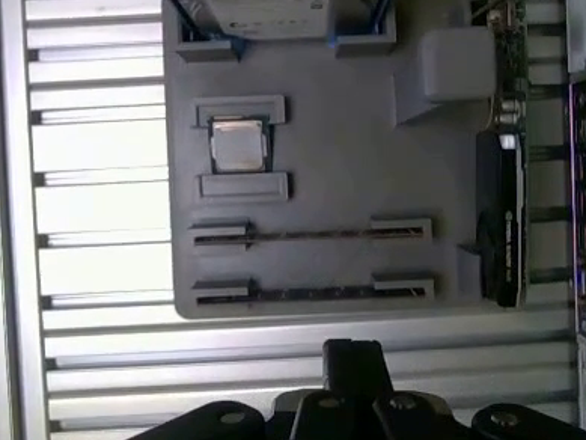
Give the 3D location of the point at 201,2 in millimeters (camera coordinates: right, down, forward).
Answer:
(-44, -105, 280)

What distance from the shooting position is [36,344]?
389 millimetres

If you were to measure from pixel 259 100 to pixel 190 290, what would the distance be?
123 millimetres

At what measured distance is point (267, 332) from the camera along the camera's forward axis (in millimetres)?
386

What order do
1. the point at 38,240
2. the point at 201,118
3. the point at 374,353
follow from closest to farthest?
the point at 374,353 < the point at 201,118 < the point at 38,240

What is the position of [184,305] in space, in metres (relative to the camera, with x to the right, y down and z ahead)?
(-0.067, 0.052, 0.377)

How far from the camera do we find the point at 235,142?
0.36m

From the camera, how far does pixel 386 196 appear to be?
1.209 feet

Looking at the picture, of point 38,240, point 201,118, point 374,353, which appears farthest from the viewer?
point 38,240

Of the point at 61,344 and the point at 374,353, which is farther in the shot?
the point at 61,344

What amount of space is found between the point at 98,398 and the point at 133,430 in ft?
0.10

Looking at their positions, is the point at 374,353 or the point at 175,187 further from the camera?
the point at 175,187

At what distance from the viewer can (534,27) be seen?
14.41 inches

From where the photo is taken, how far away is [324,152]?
36.7cm

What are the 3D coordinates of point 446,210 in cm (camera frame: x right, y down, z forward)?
(9.6, -0.6, 36.9)

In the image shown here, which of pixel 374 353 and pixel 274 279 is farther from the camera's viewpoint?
pixel 274 279

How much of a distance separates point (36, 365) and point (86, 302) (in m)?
0.05

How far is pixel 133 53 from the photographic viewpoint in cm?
37.2

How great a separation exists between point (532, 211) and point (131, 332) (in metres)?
0.27

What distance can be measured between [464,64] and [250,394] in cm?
25.5

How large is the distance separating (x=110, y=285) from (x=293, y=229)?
122 mm

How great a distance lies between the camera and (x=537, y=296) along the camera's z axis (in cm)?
38.0

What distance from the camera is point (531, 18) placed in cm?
36.5
